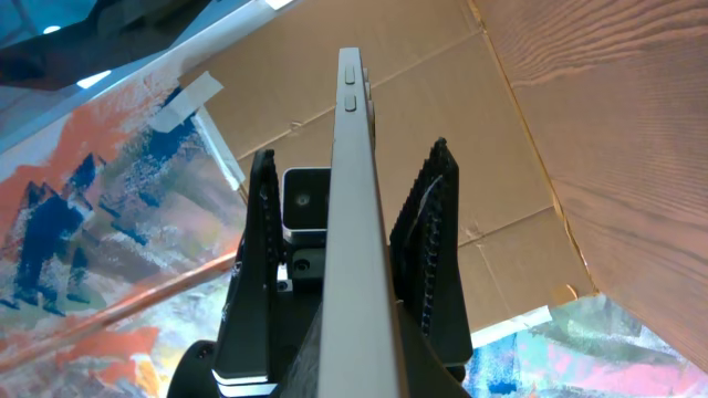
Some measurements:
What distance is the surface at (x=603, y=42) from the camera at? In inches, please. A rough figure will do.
Roughly 15in.
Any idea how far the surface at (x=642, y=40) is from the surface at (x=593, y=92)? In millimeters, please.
Roughly 116mm.
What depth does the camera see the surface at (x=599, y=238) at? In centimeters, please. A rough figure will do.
Roughly 61cm.
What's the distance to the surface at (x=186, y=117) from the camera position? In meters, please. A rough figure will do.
Roughly 0.76m.
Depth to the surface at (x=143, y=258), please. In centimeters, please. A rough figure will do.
Roughly 84cm.
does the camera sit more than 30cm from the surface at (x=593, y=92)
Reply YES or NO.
YES.
